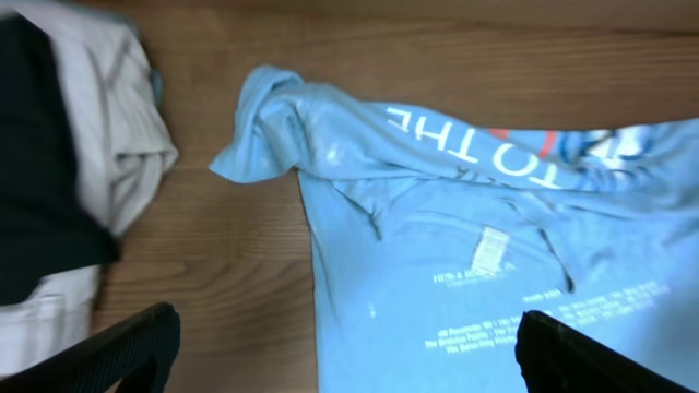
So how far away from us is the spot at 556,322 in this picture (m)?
0.082

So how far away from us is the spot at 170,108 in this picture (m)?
0.341

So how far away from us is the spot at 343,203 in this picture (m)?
0.351

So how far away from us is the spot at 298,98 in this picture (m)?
0.331

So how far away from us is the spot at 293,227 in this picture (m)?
0.344

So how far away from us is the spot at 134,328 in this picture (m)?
0.077

